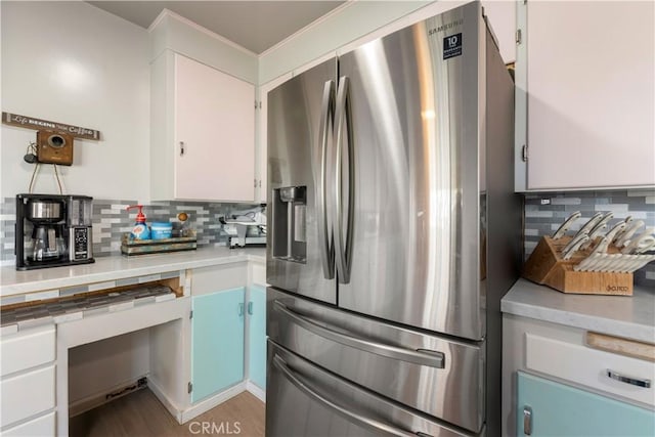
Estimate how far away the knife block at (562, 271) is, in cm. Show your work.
Opposite edges: (528, 257), (632, 294)
True span ≈ 38.7 cm
Apparent span = √((632 - 528)² + (294 - 257)²) = 110 px
Focal length ≈ 280 px
Depth = focal length · true span / apparent span = 280 · 38.7 / 110 = 98.5 cm
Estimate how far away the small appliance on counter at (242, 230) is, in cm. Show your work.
Opposite edges: (223, 232), (266, 227)
True span ≈ 33.0 cm
Apparent span = √((266 - 223)² + (232 - 227)²) = 43 px
Depth = focal length · true span / apparent span = 280 · 33.0 / 43 = 214.9 cm
